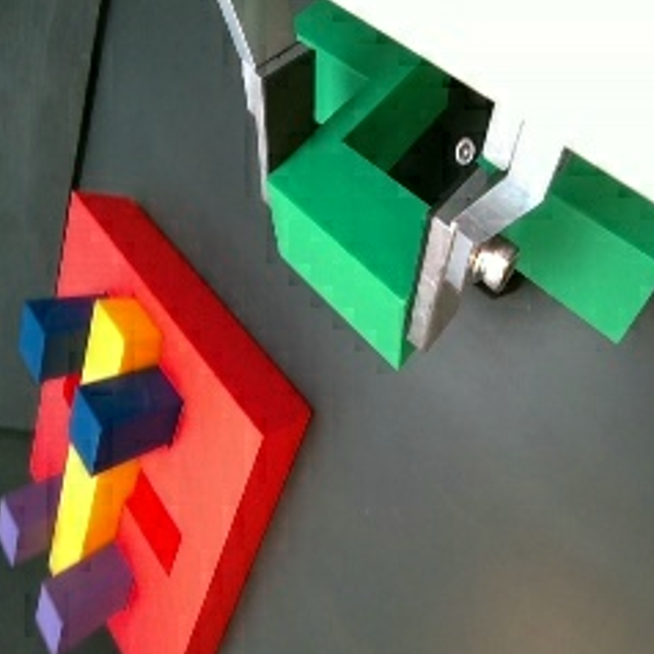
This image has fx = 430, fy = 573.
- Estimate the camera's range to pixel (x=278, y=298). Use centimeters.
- The camera is separated from pixel (x=278, y=298) by 30.3 centimeters.
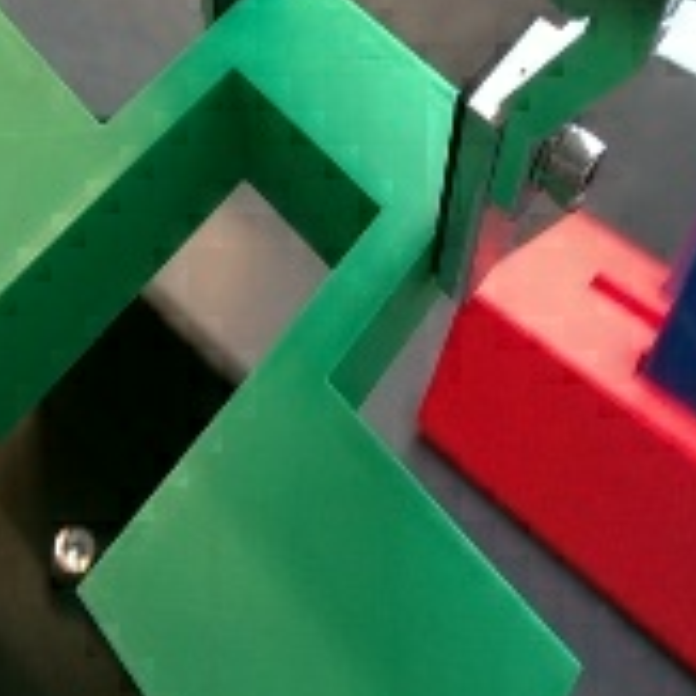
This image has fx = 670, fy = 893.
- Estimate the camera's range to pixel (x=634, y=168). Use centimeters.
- The camera is separated from pixel (x=634, y=168) by 50.5 centimeters.
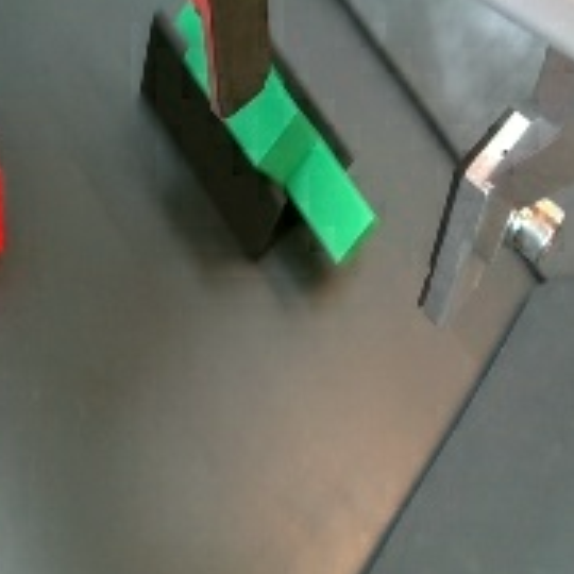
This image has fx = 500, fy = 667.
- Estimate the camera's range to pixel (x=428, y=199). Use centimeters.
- The camera is separated from pixel (x=428, y=199) by 42.2 centimeters.
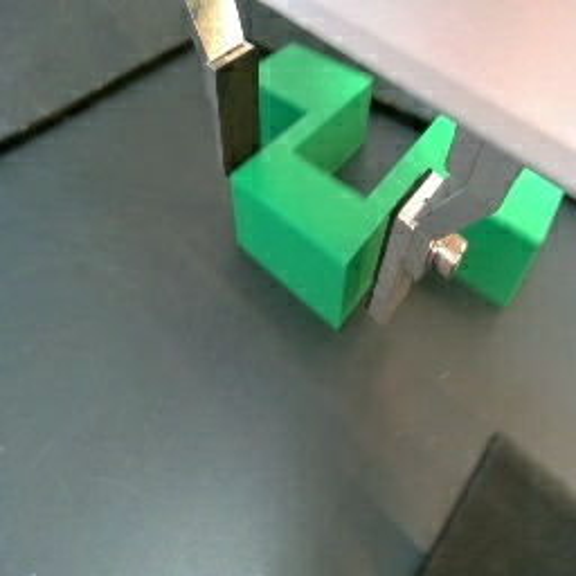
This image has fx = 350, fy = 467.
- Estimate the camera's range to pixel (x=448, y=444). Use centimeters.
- The camera is separated from pixel (x=448, y=444) by 12.3 centimeters.
